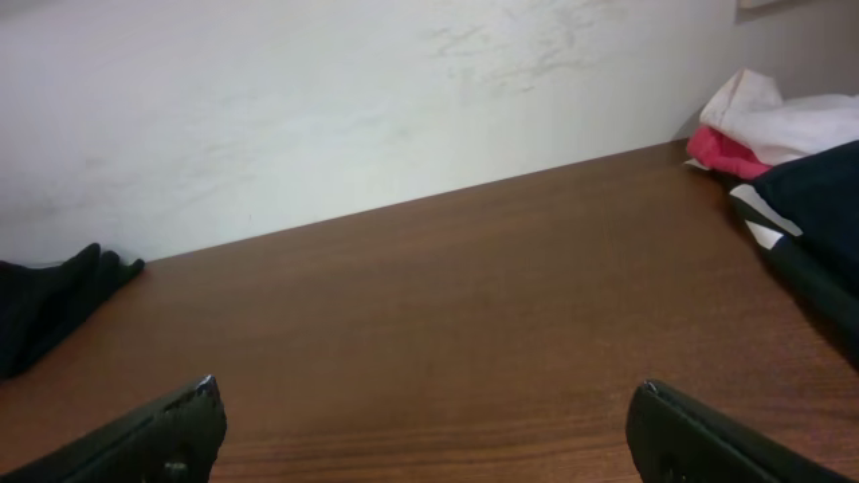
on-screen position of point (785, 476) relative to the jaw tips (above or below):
below
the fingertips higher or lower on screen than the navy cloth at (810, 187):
lower
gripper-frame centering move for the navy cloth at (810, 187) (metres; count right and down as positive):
(0.302, 0.032)
